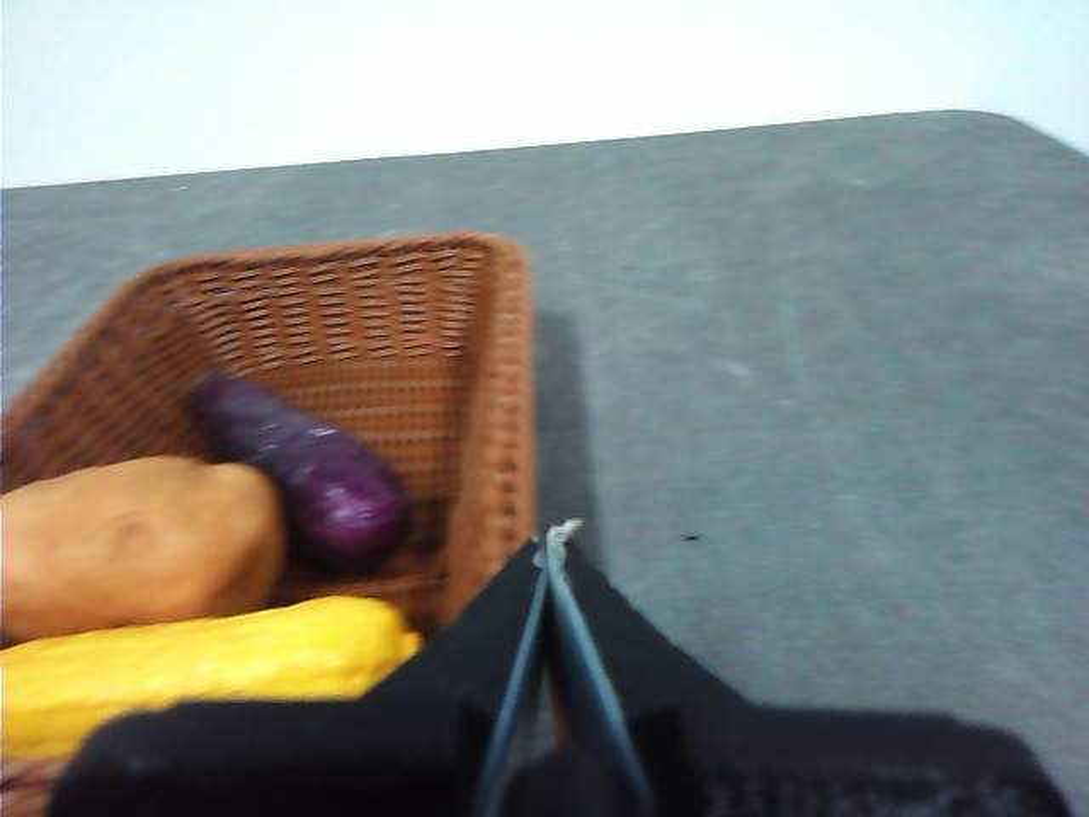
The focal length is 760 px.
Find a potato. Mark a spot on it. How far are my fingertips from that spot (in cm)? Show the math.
Where the fingertips would meet: pixel (557, 554), depth ≈ 13.4 cm
Potato: pixel (153, 540), depth ≈ 22.0 cm
Forward = object depth − fingertip depth = 22.0 − 13.4 = 8.6 cm
Right of the fingertips ≈ -11.5 cm
Down from the fingertips ≈ 1.2 cm
Total distance = √(forward² + right² + down²) = √(8.6² + (-11.5)² + 1.2²) = 14.4 cm
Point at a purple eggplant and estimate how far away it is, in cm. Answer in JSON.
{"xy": [346, 502], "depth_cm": 25.3}
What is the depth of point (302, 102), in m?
0.67
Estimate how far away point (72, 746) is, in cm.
19.2
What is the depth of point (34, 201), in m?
0.66
